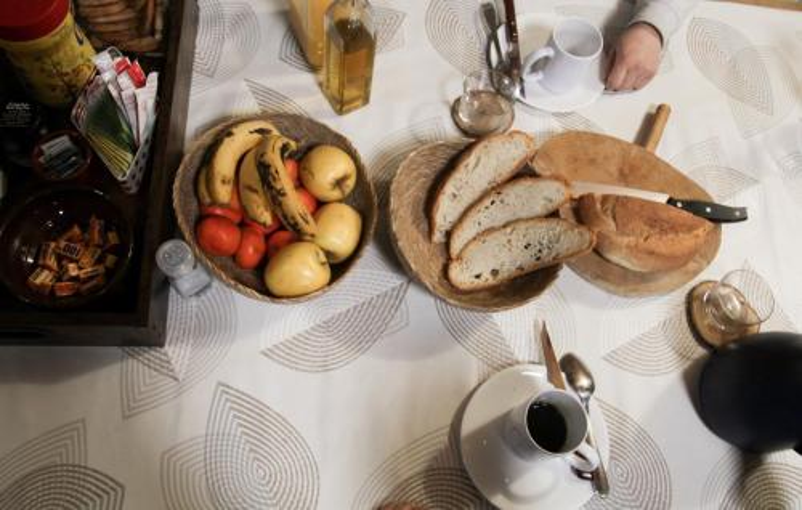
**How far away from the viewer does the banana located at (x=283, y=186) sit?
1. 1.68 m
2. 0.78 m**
2

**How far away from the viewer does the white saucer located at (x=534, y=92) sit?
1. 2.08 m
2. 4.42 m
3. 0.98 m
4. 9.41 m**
3

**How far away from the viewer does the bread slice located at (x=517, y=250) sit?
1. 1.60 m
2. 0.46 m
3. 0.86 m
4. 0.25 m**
3

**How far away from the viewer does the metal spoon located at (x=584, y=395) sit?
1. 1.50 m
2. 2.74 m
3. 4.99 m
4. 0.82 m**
4

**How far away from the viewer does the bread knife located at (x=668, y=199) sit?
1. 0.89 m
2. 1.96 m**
1

